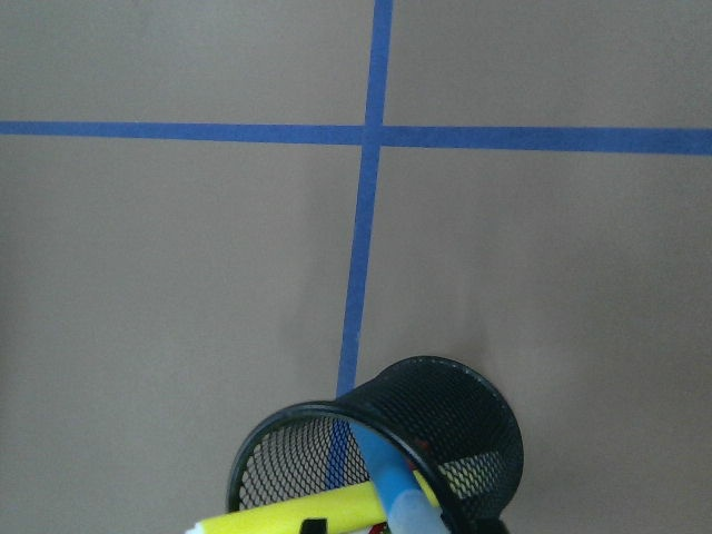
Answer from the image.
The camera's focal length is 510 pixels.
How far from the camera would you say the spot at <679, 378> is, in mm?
201 millimetres
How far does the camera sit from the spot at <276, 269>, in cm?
28.6 centimetres
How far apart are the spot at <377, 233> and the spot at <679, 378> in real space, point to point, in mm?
143 millimetres
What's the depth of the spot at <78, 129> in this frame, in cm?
35.9 centimetres
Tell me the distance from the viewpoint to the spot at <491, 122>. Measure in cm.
23.0 centimetres
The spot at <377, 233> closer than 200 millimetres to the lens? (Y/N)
N
